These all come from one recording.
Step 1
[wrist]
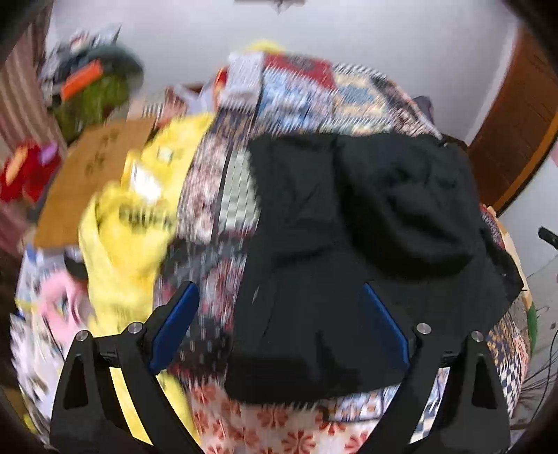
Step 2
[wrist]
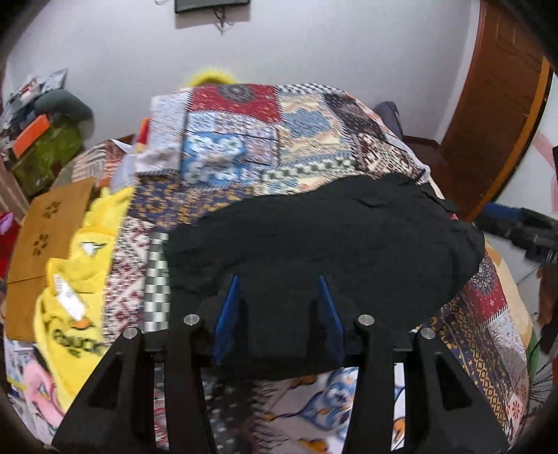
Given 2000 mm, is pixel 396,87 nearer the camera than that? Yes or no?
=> Yes.
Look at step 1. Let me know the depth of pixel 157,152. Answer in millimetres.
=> 387
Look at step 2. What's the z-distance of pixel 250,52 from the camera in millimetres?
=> 943
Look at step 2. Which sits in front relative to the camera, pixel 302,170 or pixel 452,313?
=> pixel 452,313
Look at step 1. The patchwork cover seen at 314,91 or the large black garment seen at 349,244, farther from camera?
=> patchwork cover
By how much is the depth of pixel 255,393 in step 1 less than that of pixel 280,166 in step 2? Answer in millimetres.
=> 281
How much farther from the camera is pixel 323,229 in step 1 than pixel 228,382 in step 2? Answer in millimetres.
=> 86
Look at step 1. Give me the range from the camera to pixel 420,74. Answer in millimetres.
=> 1068
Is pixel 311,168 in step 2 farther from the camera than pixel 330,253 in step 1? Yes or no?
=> Yes.
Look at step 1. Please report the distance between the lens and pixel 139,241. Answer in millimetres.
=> 247
